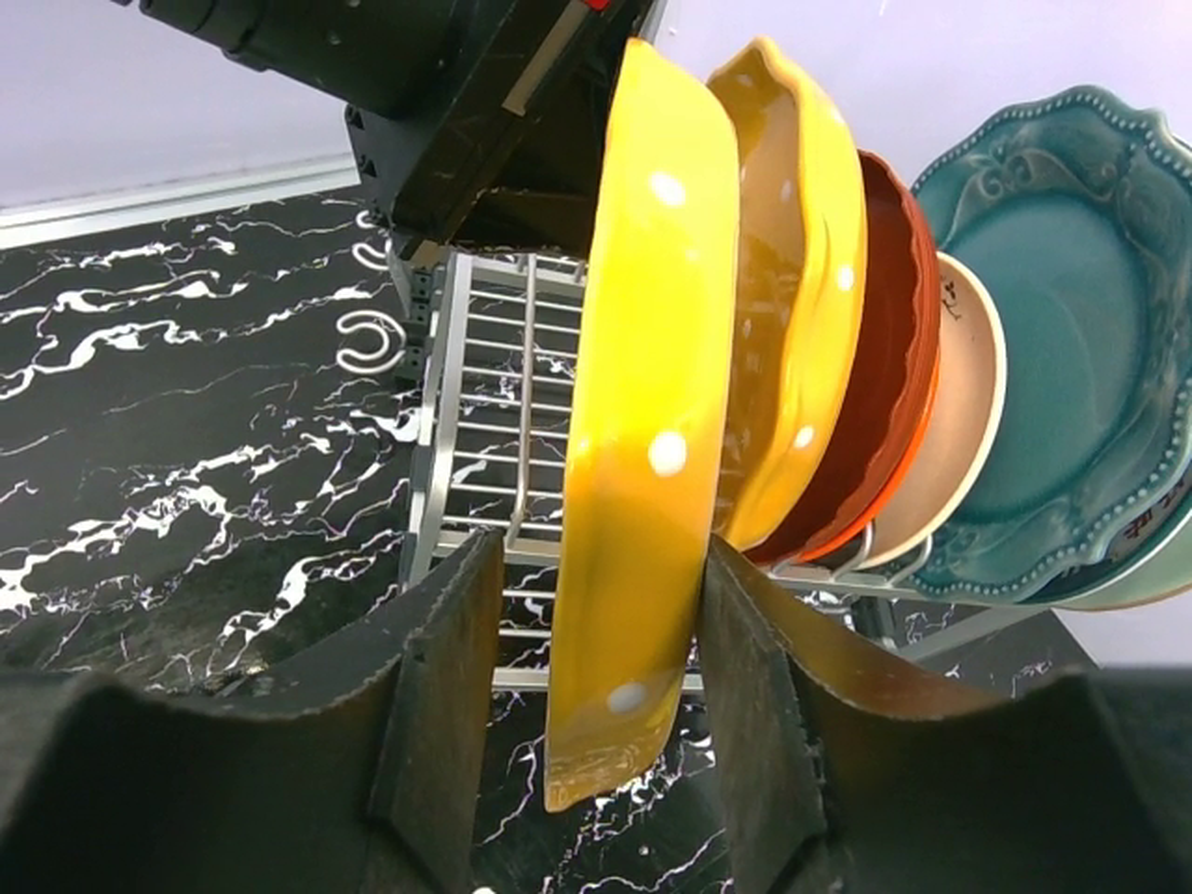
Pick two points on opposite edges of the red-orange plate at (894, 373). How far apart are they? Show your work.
Actual size ≈ 13.2 cm
Opposite edges: (816, 558), (917, 203)
Size in pixels = √((917 - 816)² + (558 - 203)²) = 369 px
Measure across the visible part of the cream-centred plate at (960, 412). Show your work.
Actual size ≈ 10.7 cm
Opposite edges: (918, 542), (982, 284)
Size in pixels = √((982 - 918)² + (542 - 284)²) = 266 px
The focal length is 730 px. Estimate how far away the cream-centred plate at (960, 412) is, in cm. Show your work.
Depth = focal length · actual size / size in pixels = 730 · 10.7 / 266 = 29.4 cm
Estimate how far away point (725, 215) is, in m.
0.127
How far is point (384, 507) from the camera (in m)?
0.494
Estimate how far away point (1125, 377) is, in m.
0.248
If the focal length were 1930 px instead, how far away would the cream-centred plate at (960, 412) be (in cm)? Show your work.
Depth = focal length · actual size / size in pixels = 1930 · 10.7 / 266 = 77.6 cm
